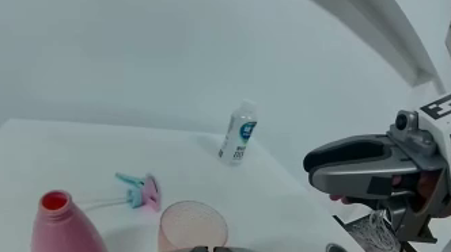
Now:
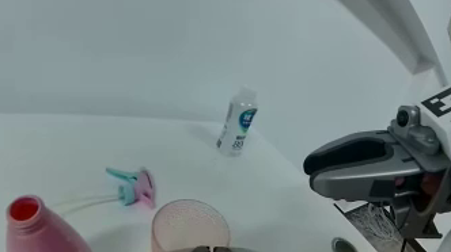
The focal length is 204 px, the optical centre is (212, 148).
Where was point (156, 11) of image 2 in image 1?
[164, 26]
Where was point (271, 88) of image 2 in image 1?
[270, 101]
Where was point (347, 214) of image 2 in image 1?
[346, 226]
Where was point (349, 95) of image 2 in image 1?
[347, 108]
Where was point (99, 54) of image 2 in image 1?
[109, 65]
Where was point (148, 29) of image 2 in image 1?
[156, 43]
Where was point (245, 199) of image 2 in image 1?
[245, 206]
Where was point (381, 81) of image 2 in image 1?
[378, 94]
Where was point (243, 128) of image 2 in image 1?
[244, 139]
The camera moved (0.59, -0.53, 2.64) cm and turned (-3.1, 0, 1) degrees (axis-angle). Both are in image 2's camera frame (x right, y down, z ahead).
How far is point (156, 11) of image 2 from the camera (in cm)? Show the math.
Match in image 1: (164, 26)
Lens distortion: too large to triangulate
Depth ≈ 47.2 cm
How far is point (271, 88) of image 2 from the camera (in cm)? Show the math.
Match in image 1: (270, 101)
Lens distortion: small
Without the rotation = (270, 101) rotated by (3.1, 0, -1) degrees = (270, 88)
Shift in x = 270 - 271 = -1 px, too small to triangulate
Depth ≈ 73.8 cm
